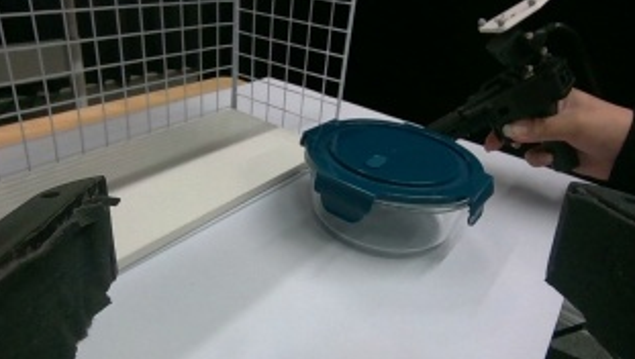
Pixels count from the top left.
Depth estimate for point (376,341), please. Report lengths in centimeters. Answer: 28.1 centimeters
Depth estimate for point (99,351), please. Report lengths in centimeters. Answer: 24.4 centimeters
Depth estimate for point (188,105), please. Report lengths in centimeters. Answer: 59.7 centimeters
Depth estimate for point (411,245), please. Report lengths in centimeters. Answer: 37.5 centimeters
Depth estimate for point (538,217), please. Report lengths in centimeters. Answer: 44.5 centimeters
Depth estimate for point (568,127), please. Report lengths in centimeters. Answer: 40.9 centimeters
